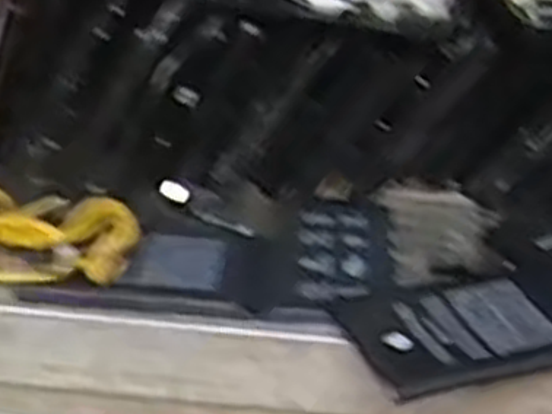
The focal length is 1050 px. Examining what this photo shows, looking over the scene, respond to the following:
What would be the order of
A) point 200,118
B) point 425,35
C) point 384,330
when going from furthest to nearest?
point 200,118 > point 425,35 > point 384,330

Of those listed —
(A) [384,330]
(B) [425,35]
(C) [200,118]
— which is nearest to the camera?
(A) [384,330]

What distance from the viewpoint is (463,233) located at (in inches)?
13.08

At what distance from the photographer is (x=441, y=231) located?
333mm

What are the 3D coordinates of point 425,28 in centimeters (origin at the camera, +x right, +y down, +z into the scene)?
(4.3, -5.2, 30.0)

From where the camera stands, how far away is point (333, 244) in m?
0.314

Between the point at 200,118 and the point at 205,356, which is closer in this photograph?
the point at 205,356

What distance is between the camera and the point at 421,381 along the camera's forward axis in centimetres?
26.2

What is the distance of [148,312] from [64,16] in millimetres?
102

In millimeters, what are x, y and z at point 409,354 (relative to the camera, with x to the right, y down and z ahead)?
(34, 37, 269)

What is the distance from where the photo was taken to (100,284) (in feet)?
0.949

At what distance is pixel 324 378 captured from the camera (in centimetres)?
28.8

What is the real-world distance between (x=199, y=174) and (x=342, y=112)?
0.055 meters

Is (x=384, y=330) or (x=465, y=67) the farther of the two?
(x=465, y=67)

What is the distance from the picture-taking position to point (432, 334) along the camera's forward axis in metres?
0.277

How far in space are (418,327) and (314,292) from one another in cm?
3.2

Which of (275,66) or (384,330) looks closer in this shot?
(384,330)

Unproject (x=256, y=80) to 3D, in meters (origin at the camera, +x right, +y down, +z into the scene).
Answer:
(-0.006, -0.039, 0.322)

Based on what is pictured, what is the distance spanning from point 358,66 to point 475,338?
3.44 inches

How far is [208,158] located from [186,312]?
7.0 cm

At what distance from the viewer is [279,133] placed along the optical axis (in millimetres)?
329

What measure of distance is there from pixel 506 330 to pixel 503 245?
0.160 ft

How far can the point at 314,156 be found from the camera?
0.330 meters
